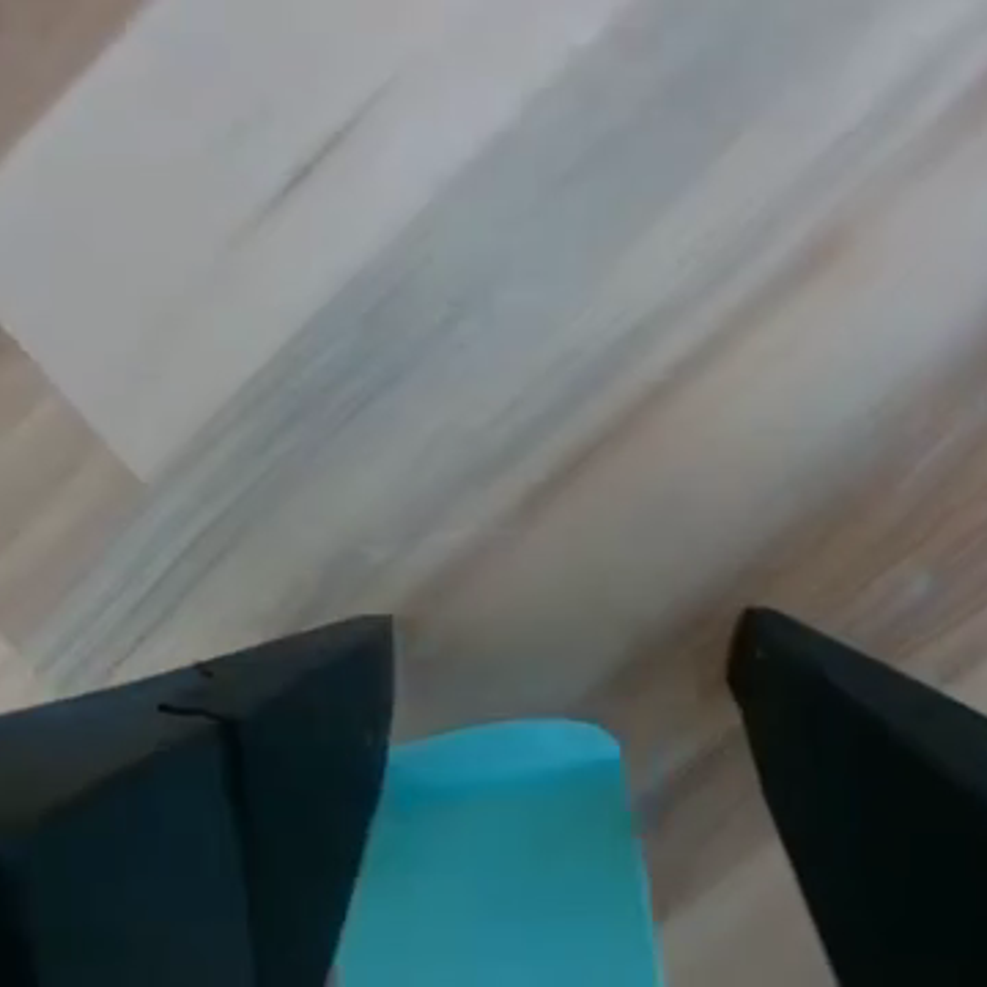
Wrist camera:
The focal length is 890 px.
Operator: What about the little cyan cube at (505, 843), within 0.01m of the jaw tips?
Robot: No.
